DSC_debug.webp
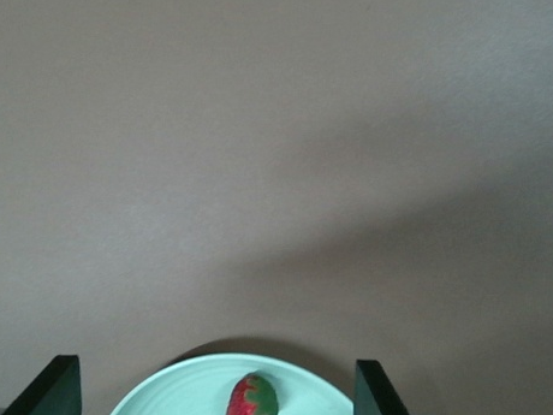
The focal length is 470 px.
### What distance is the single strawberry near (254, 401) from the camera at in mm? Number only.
276

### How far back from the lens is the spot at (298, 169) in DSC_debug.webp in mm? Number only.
300

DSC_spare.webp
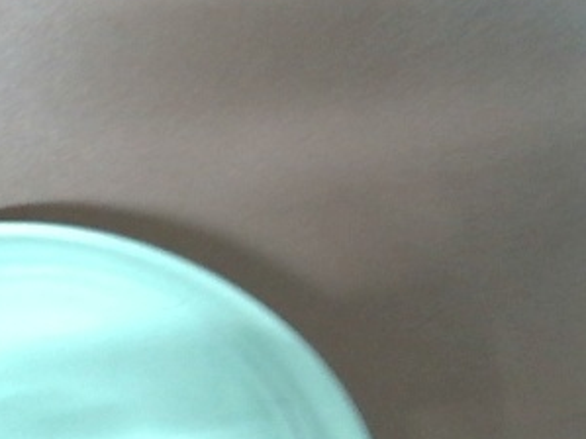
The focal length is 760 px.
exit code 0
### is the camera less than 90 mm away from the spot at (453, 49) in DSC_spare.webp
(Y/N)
N

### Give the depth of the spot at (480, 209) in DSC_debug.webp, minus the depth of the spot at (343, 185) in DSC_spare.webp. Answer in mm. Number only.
84

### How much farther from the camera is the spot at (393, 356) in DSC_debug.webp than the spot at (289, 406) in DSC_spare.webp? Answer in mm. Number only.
92

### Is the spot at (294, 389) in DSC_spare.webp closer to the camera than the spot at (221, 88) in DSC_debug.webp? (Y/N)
Y

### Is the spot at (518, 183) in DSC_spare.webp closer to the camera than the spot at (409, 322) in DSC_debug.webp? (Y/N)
Y

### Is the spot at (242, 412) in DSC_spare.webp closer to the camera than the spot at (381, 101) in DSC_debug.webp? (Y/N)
Y

